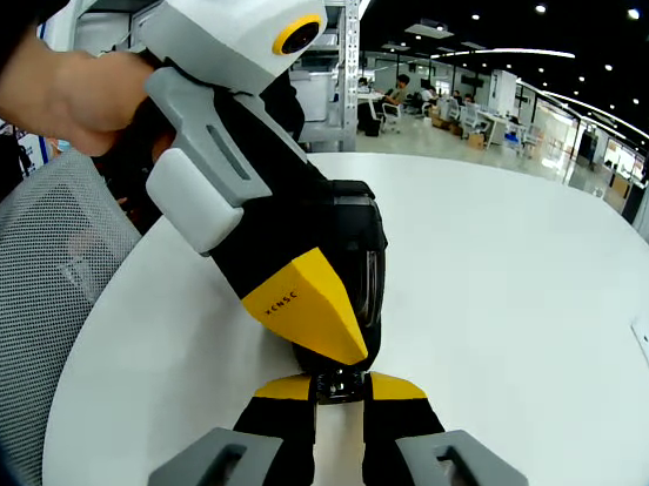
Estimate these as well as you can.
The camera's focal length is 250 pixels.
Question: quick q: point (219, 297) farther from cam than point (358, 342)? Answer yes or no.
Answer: Yes.

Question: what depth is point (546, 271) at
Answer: Approx. 7.3in.

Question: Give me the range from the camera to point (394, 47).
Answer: Approx. 169.3in.

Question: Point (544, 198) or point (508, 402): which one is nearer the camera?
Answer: Point (508, 402).

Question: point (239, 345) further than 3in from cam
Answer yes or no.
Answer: Yes.

